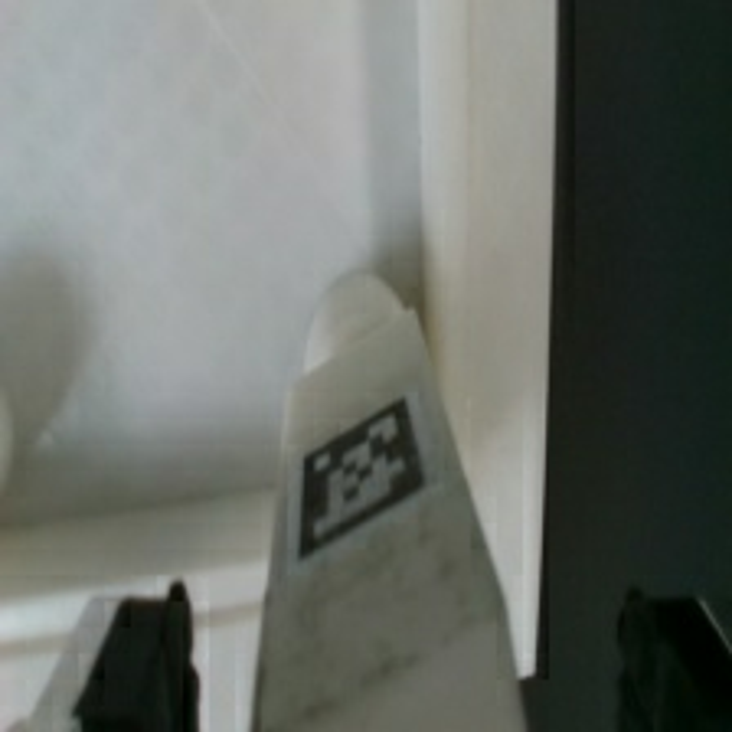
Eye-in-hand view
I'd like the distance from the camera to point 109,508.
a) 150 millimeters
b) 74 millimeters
a
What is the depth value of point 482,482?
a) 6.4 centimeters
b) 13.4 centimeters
b
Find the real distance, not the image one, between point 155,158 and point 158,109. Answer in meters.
0.007 meters
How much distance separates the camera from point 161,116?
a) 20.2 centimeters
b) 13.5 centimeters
b
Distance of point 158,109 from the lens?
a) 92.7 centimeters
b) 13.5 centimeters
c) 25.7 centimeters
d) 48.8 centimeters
b
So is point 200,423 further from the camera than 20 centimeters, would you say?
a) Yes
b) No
b
